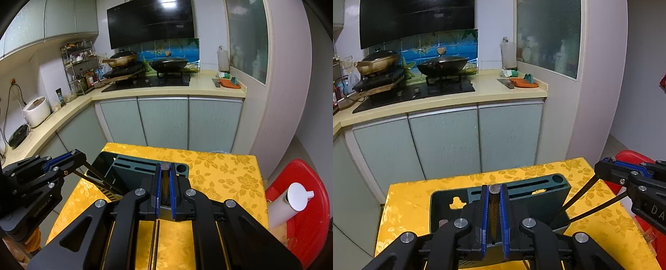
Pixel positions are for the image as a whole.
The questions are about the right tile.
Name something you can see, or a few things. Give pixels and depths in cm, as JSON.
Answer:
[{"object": "dark green utensil holder", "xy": [536, 203], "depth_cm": 24.0}, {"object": "yellow flowered tablecloth", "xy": [409, 203], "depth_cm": 37.9}]

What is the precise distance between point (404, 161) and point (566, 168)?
856 millimetres

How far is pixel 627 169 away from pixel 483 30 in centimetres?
135.0

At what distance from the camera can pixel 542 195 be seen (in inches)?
9.13

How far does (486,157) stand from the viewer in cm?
103.5

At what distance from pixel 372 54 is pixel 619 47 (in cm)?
134.1

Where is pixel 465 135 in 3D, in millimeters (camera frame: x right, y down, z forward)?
(-183, 4, 918)

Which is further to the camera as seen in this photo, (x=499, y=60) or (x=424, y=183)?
(x=499, y=60)

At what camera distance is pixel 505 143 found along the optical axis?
1.02 m

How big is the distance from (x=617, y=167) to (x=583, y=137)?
746mm

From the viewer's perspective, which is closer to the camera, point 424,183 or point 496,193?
point 496,193

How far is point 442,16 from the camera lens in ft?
2.95

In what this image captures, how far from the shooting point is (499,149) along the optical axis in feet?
3.38

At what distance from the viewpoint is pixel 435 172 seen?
97.6cm

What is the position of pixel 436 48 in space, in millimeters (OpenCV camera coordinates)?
(-466, -670, 1105)

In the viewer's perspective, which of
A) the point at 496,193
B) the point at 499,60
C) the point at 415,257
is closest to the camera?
the point at 415,257

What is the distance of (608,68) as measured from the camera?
2.076ft

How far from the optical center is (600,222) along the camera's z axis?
0.33 metres
